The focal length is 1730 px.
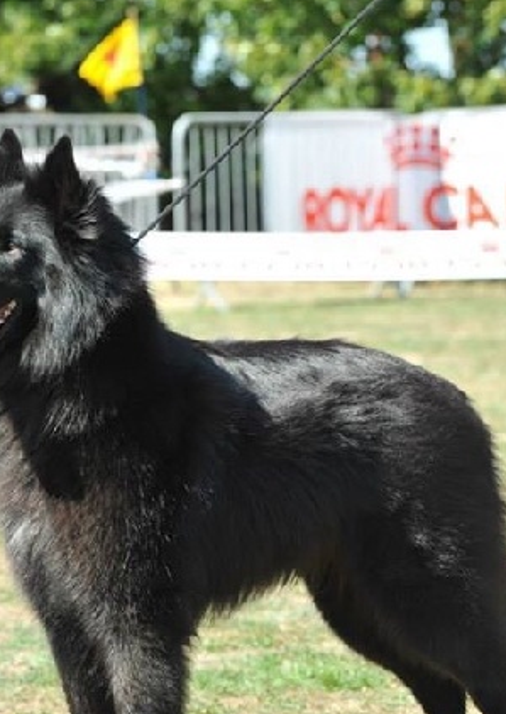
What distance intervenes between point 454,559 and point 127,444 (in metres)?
0.92

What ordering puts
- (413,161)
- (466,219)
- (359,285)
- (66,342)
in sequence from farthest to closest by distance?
(359,285), (413,161), (466,219), (66,342)

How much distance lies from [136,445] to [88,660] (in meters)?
0.55

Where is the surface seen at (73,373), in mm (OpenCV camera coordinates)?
(-430, 38, 4142)

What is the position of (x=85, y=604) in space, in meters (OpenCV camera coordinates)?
(-0.41, 0.60, 4.17)

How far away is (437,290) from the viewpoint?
22745mm

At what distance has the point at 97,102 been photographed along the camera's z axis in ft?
93.5

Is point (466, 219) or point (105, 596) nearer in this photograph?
point (105, 596)

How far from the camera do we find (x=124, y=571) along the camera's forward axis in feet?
13.6

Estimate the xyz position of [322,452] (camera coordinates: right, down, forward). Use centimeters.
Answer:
(18, 24, 438)

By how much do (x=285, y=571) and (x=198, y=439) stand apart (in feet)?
1.49

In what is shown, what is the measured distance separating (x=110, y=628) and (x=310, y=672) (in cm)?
176

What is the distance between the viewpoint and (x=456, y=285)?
77.3ft

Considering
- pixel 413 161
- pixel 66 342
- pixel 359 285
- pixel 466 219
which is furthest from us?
pixel 359 285

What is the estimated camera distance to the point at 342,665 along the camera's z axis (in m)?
5.88

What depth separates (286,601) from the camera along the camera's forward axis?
279 inches

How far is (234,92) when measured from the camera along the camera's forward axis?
91.6ft

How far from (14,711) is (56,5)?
22938mm

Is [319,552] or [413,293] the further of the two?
[413,293]

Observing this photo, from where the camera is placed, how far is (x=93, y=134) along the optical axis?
22671mm

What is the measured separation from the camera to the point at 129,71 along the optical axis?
23435 millimetres

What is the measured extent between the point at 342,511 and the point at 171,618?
1.74 feet

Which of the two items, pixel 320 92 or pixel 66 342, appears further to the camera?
pixel 320 92
